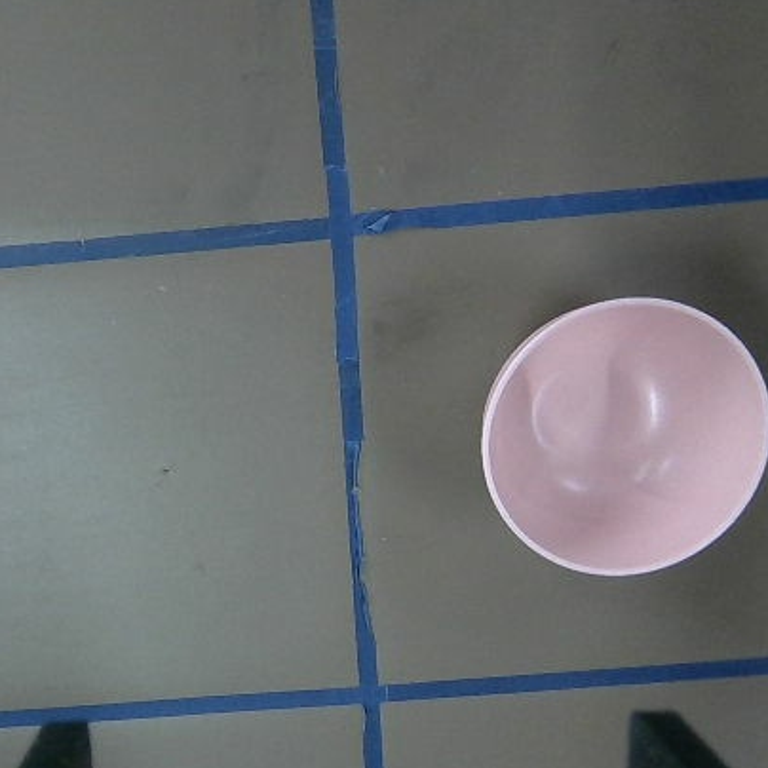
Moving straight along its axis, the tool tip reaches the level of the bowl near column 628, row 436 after 10.2 inches.
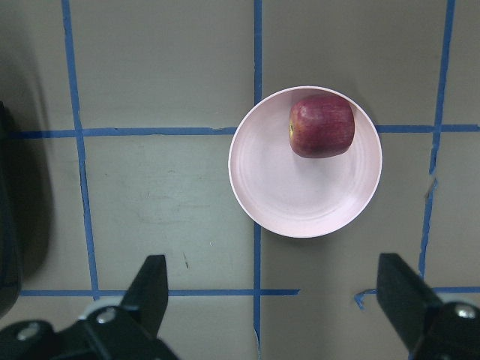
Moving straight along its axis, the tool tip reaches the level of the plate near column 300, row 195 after 12.4 inches.
